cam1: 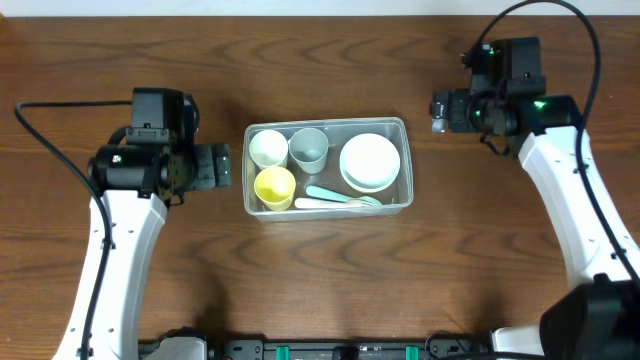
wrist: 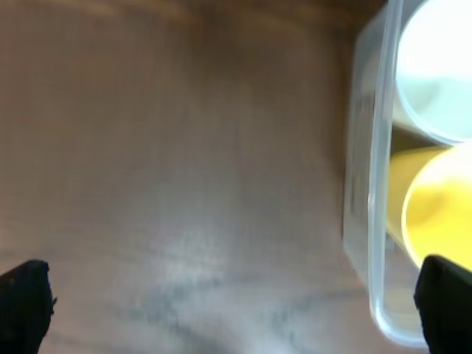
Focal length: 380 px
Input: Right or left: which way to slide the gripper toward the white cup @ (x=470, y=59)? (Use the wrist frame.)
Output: right
